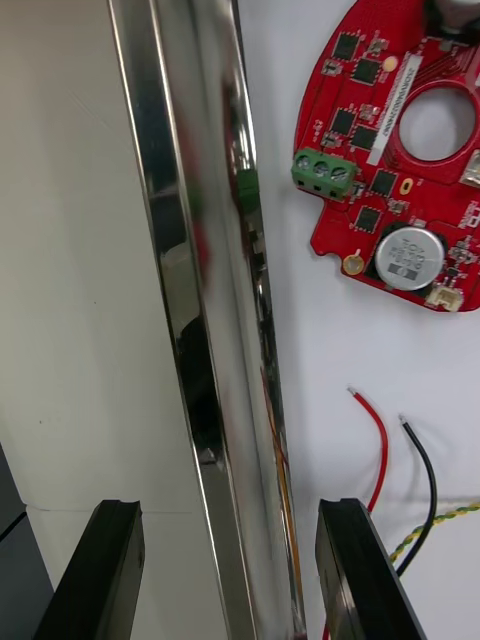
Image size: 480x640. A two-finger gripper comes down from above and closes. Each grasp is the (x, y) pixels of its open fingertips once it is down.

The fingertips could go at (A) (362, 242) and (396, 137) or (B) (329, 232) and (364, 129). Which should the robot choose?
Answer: B

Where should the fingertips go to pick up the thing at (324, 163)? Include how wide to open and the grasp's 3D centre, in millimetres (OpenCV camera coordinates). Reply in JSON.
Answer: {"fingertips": [[304, 232], [350, 117]], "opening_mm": 33, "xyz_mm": [27, -40, 112]}

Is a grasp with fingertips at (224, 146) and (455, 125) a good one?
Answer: No

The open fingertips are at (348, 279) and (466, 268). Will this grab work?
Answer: Yes

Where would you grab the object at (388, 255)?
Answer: [[351, 302], [463, 201]]

